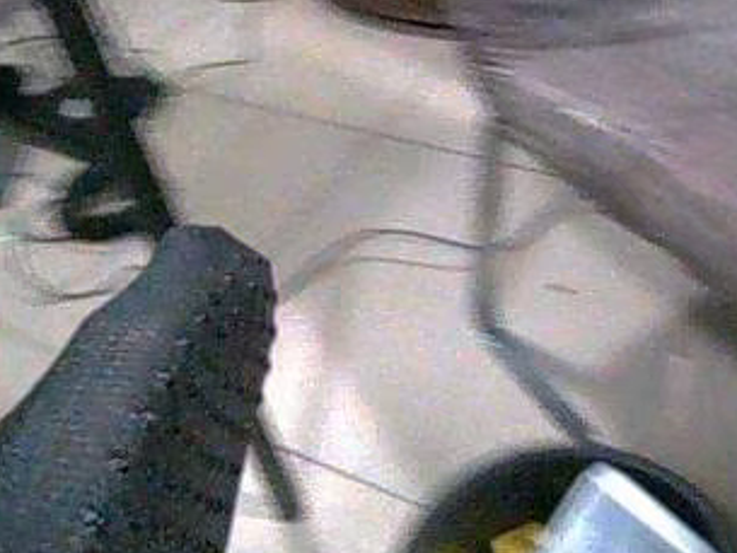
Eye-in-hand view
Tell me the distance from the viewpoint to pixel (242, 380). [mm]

95 millimeters

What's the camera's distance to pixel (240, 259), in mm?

95 millimeters

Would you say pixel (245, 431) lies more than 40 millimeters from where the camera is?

yes

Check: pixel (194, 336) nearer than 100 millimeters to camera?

yes

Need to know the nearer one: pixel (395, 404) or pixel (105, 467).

pixel (105, 467)

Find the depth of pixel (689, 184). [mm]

630 millimeters

